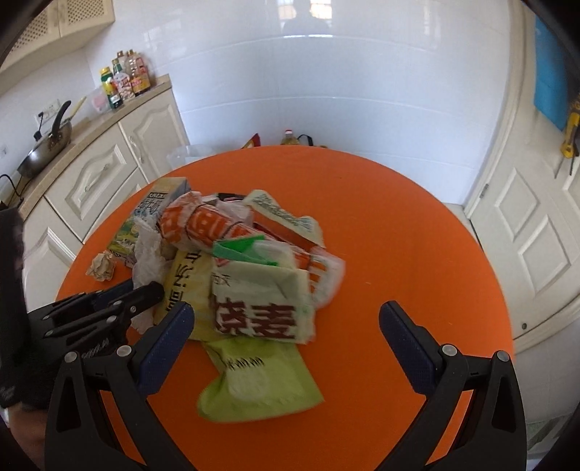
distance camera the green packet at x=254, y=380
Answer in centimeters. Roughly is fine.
The green packet at x=254, y=380 sits about 12 cm away.

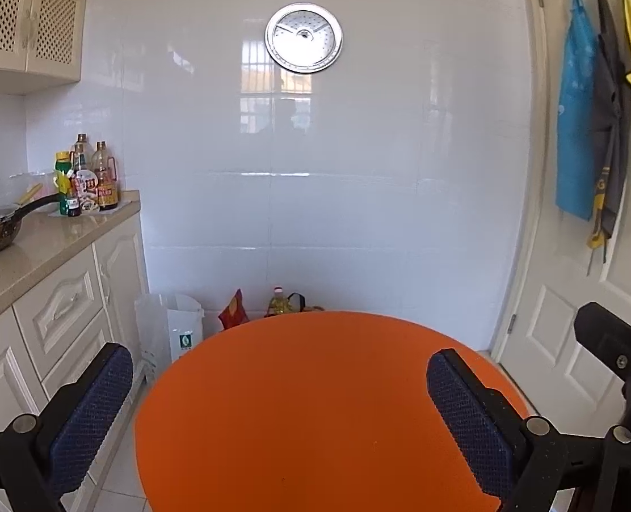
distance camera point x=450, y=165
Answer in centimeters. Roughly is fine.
Point x=450, y=165 sits about 129 cm away.

